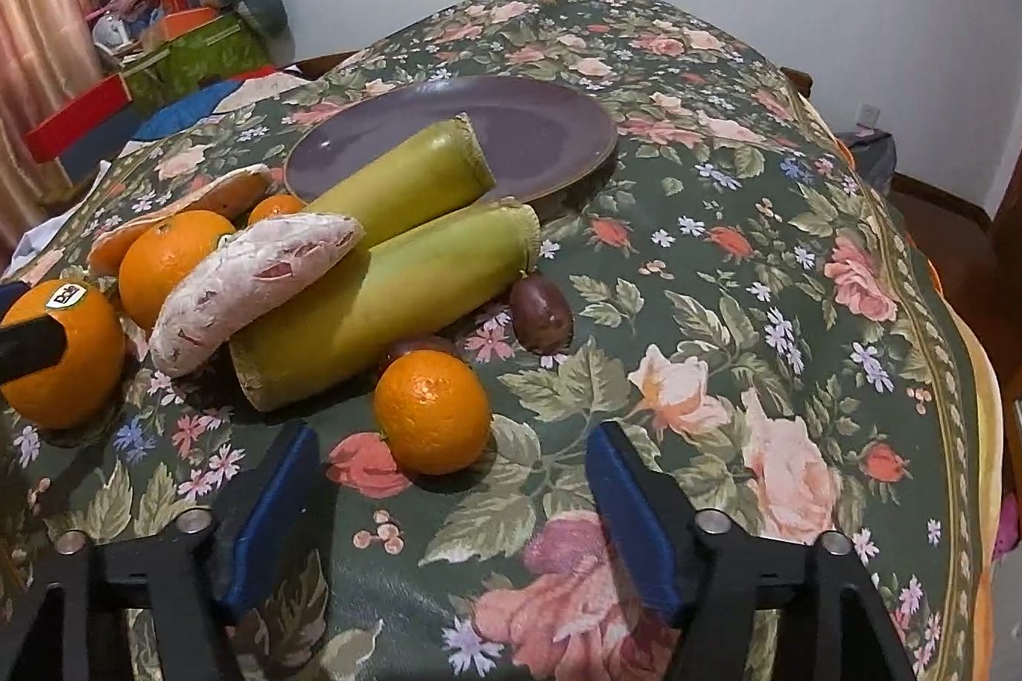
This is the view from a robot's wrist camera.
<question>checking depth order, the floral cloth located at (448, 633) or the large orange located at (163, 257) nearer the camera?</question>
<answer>the floral cloth</answer>
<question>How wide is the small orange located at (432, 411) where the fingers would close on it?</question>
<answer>Approximately 2.8 centimeters.</answer>
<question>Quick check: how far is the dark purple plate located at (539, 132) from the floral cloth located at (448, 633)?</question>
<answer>Somewhere around 25.8 centimeters.</answer>
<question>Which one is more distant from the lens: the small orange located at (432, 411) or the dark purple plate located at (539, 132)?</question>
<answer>The dark purple plate is more distant.</answer>
